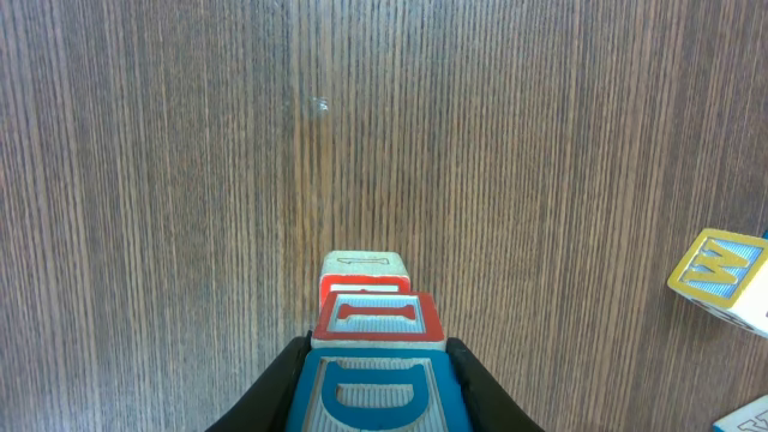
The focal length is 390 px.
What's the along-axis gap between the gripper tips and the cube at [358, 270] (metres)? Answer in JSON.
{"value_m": 0.041}
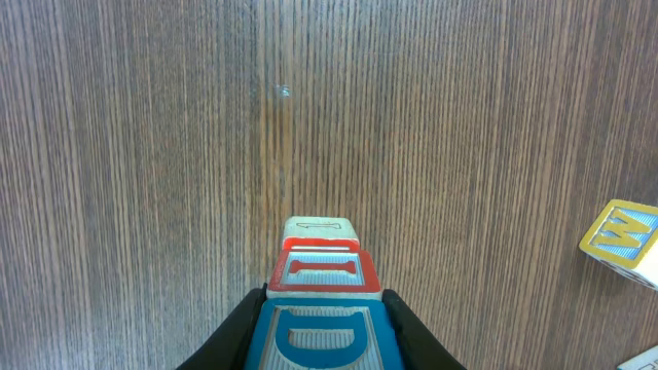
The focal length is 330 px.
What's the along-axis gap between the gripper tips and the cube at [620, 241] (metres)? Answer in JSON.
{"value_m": 0.057}
